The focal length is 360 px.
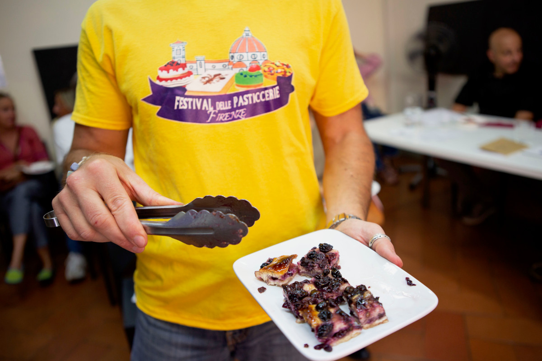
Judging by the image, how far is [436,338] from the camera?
2.02 m

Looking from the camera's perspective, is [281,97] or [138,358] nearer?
[281,97]

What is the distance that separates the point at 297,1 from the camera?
0.88 m

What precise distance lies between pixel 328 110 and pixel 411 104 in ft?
8.53

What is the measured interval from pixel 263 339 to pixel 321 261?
1.27 feet

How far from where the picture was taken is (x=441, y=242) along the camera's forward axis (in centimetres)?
290

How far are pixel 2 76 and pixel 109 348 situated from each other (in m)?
1.69

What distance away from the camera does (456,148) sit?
2.48m

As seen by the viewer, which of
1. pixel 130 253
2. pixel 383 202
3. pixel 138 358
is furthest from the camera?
pixel 383 202

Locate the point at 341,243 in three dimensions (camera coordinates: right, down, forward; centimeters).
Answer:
(16, 14, 81)

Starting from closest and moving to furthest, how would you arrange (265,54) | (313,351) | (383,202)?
(313,351) → (265,54) → (383,202)

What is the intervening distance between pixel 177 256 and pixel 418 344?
170 centimetres

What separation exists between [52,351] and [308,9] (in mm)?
2495

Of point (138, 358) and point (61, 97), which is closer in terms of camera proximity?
point (138, 358)

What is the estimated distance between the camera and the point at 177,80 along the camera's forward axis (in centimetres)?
77

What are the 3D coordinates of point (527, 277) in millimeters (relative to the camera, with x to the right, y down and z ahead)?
(1742, 658, 2455)

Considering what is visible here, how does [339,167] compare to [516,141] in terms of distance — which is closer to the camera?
[339,167]

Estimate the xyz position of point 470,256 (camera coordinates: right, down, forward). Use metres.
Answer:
(1.49, 0.57, 2.70)

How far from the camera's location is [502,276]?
8.13 ft

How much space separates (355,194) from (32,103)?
2.01 metres

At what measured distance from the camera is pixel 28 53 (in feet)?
3.58

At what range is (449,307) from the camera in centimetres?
223

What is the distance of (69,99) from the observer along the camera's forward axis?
1.81m
